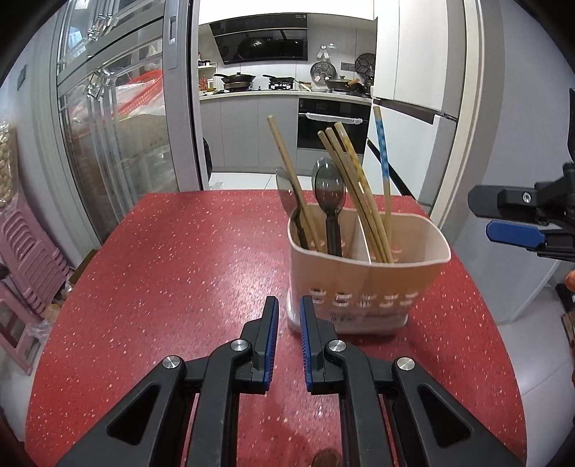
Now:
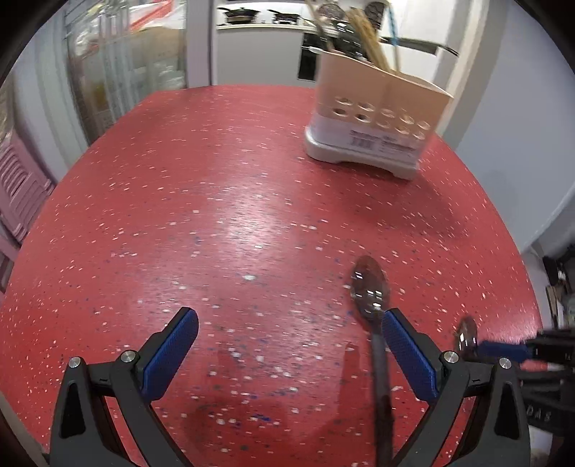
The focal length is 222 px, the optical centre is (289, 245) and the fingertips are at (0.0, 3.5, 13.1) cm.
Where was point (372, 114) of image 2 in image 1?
[351, 299]
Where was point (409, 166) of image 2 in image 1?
[395, 325]
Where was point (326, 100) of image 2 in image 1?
[300, 289]
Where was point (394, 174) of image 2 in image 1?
[379, 334]
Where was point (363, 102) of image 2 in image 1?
[340, 291]
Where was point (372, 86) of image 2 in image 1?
[350, 276]
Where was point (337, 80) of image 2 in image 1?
[310, 274]
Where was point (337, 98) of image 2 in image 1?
[312, 289]
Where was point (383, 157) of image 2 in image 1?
[366, 325]
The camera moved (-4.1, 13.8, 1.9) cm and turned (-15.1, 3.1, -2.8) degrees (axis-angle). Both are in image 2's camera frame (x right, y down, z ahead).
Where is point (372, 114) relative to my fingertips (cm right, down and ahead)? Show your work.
In image 1: (351, 299)
Lens distortion: too large to triangulate
Estimated depth ~ 19.2 cm
Right of the camera ~ 8.7 cm
Down from the camera ~ -13.8 cm
Offset = (right, down, depth) - fingertips = (8.7, -13.8, 19.2) - (0.0, 3.5, 13.1) = (8.7, -17.3, 6.1) cm
If I closed now, would that point be between the fingertips? no
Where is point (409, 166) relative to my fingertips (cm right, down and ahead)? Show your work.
In image 1: (395, 325)
Lens distortion: too large to triangulate
Estimated depth ~ 24.1 cm
Right of the camera ~ 15.2 cm
Down from the camera ~ -10.1 cm
Offset = (right, down, depth) - fingertips = (15.2, -10.1, 24.1) - (0.0, 3.5, 13.1) = (15.2, -13.6, 11.0) cm
If I closed now, would that point be between the fingertips? no
